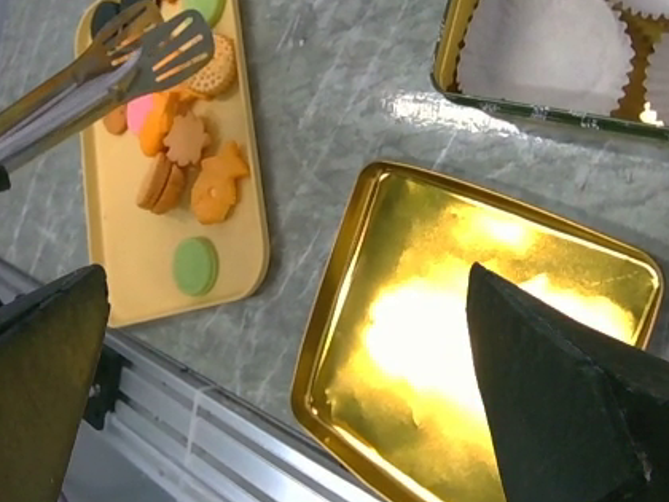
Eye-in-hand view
(1) Give me the depth of the spot at (548,434).
(1) 143 millimeters
(2) 102 millimeters
(3) 203 millimeters
Solution: (2) 102 millimeters
(2) What depth would a depth sensor at the camera report for the spot at (397,16)?
(1) 738 millimeters
(2) 375 millimeters
(3) 526 millimeters
Solution: (2) 375 millimeters
(3) What's the camera depth reading for the spot at (510,421)?
(1) 445 millimeters
(2) 120 millimeters
(3) 231 millimeters
Solution: (2) 120 millimeters
(4) I'd like the distance from the camera to the spot at (461,196).
(1) 345 millimeters
(2) 656 millimeters
Solution: (1) 345 millimeters
